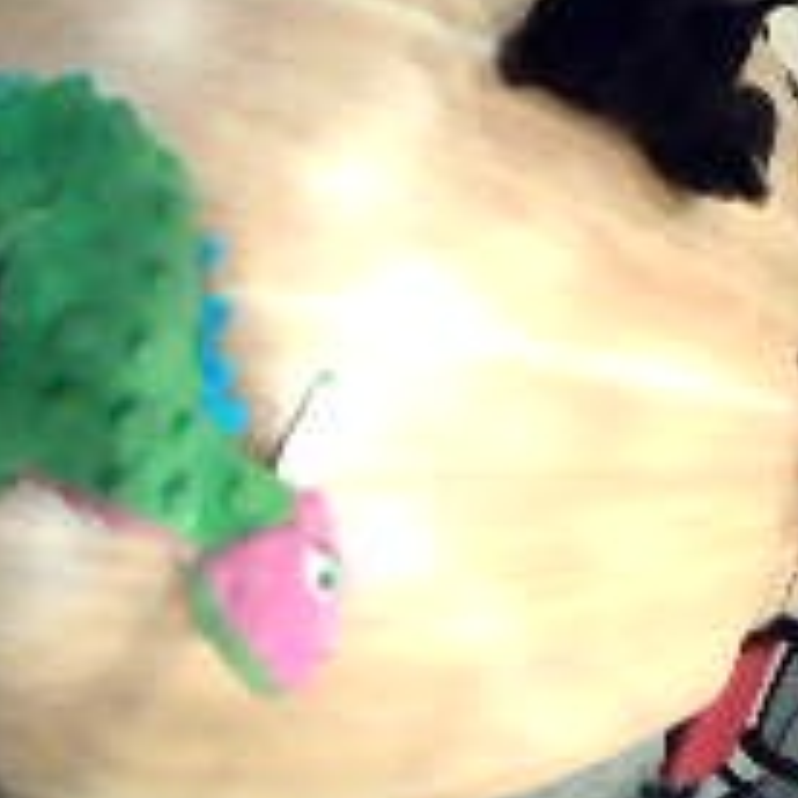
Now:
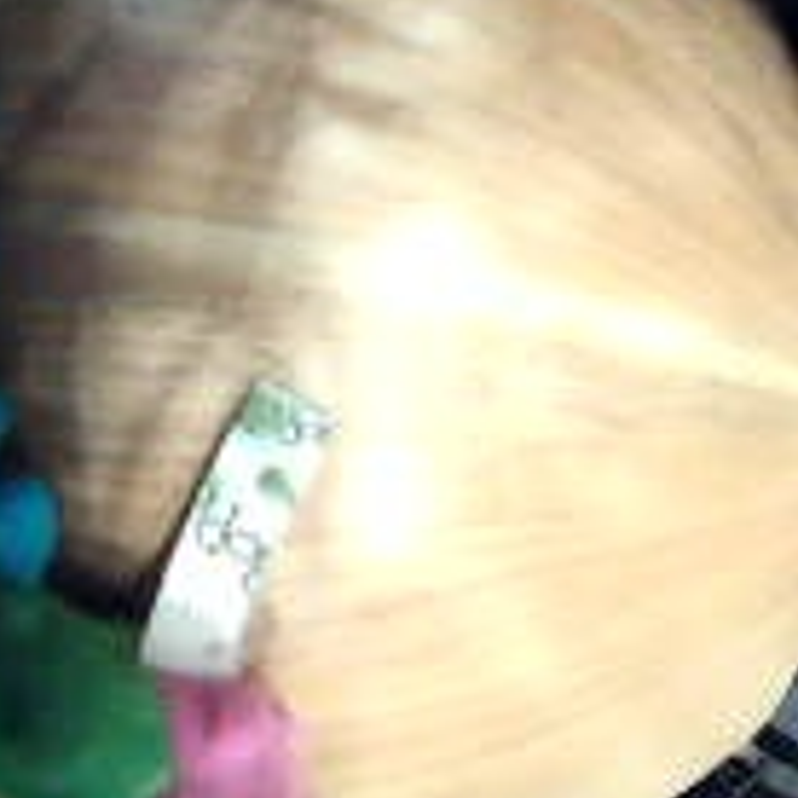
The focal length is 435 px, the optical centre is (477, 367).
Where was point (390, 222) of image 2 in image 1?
[394, 299]
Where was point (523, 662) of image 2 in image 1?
[470, 539]
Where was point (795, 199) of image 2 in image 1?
[645, 261]
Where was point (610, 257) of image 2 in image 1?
[501, 309]
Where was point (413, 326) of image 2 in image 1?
[404, 344]
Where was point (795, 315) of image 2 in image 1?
[651, 335]
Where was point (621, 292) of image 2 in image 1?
[509, 326]
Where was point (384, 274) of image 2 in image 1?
[392, 321]
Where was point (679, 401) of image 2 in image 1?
[554, 386]
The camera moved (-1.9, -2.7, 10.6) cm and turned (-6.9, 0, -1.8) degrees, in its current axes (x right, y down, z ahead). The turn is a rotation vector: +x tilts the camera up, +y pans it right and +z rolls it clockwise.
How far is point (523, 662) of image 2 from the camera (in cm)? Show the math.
In image 1: (470, 539)
Lens distortion: too large to triangulate
Estimated depth ≈ 11.3 cm
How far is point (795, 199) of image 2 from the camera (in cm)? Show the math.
In image 1: (645, 261)
Lens distortion: too large to triangulate
Estimated depth ≈ 14.2 cm
